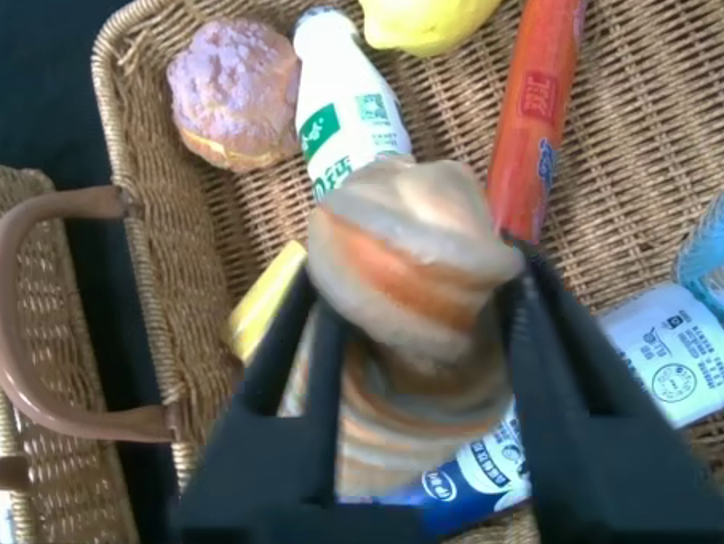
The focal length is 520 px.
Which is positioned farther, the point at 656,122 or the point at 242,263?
the point at 242,263

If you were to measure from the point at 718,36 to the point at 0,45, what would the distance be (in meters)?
0.47

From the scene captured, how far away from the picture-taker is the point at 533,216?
0.22 metres

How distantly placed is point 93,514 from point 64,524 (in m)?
0.02

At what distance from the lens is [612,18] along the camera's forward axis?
246 millimetres

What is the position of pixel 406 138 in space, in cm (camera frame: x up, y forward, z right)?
(6.2, 24.2, 2.1)

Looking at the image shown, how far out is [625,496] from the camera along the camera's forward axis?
6.1 cm

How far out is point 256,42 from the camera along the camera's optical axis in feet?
0.84

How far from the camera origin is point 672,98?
23.4 cm

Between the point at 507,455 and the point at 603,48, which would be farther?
the point at 603,48

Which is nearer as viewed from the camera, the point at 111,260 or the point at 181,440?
the point at 181,440

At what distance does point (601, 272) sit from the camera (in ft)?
0.77

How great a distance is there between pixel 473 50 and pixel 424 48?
0.04 metres

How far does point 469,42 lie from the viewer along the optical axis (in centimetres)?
27.2

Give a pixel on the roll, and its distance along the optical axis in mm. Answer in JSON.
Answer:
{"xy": [409, 258], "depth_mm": 89}

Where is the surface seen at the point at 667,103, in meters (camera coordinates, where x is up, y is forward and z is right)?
(0.078, 0.233, 0.141)

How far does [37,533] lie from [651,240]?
0.32m

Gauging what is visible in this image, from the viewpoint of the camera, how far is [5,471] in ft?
0.81
